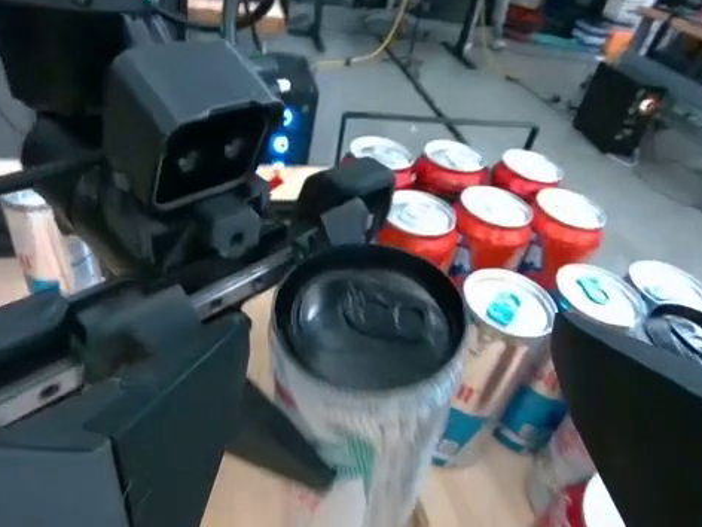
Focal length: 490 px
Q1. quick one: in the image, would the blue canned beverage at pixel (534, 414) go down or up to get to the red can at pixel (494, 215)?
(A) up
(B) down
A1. (A)

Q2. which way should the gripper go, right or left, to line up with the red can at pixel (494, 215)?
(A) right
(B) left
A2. (A)

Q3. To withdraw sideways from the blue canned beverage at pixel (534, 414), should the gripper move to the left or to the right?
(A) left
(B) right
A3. (A)

